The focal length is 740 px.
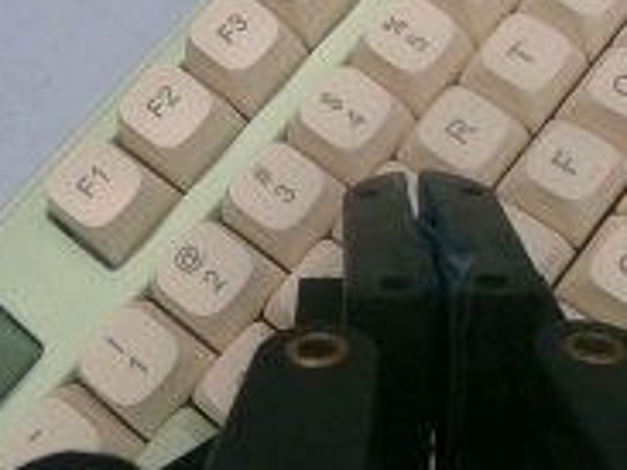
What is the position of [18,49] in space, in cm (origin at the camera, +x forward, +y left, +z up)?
(20.9, 7.8, 4.9)

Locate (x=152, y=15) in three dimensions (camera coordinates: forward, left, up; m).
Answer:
(0.203, 0.042, 0.057)

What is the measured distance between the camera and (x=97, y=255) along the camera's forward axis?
14.0 cm

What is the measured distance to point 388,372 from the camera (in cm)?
8.3

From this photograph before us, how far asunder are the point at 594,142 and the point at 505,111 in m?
0.017

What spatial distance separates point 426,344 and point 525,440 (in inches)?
0.62

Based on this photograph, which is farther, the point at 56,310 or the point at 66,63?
the point at 66,63

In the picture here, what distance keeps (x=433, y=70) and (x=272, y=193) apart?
0.037 m

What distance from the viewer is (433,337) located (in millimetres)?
84

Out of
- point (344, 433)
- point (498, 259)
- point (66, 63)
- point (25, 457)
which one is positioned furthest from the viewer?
point (66, 63)

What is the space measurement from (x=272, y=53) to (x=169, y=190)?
0.032 meters

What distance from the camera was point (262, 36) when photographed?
142 millimetres

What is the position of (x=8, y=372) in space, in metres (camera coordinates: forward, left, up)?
(0.132, 0.053, -0.024)

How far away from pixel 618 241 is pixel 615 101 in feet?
0.086

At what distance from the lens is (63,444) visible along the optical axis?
120 millimetres

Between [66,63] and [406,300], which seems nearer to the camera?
[406,300]

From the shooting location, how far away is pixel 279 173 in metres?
0.131

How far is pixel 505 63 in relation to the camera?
5.25 inches

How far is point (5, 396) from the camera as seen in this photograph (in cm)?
13.2

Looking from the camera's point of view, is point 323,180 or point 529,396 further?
point 323,180

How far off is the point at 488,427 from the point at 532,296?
1.6 centimetres

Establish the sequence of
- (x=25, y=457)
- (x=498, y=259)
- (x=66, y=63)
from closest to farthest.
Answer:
(x=498, y=259)
(x=25, y=457)
(x=66, y=63)

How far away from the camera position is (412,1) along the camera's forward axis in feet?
0.456
